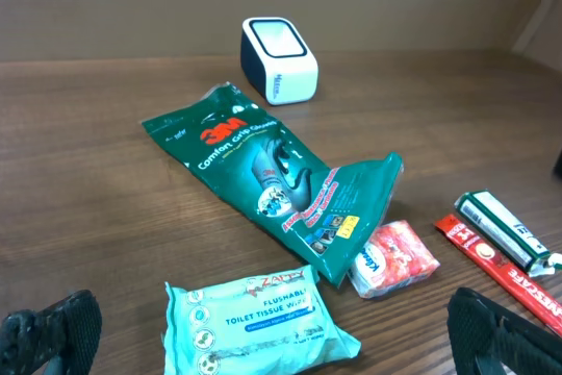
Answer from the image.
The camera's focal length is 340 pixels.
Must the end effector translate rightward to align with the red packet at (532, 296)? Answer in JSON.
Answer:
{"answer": true}
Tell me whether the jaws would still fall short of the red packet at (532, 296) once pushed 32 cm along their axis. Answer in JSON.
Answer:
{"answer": false}
